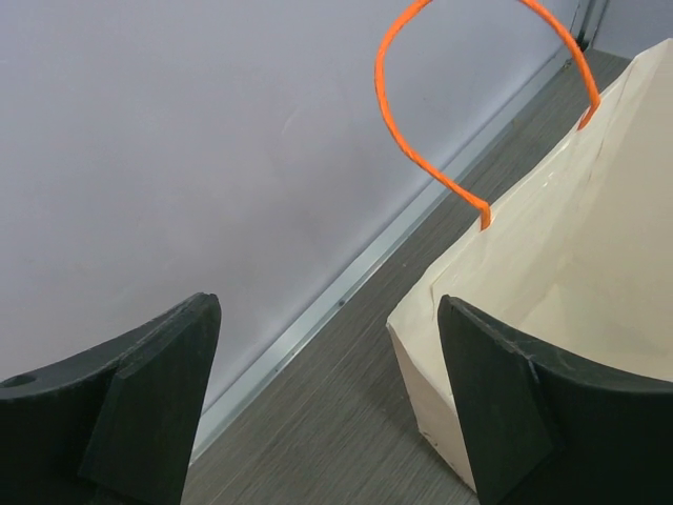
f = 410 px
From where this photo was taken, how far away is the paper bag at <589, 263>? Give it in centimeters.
37.7cm.
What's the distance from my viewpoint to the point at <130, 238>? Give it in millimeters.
271mm.
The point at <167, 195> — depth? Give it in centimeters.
27.3cm.
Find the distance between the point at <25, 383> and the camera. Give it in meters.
0.072m.
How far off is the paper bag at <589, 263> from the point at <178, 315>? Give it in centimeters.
37.9cm.
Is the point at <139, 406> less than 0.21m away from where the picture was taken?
Yep.
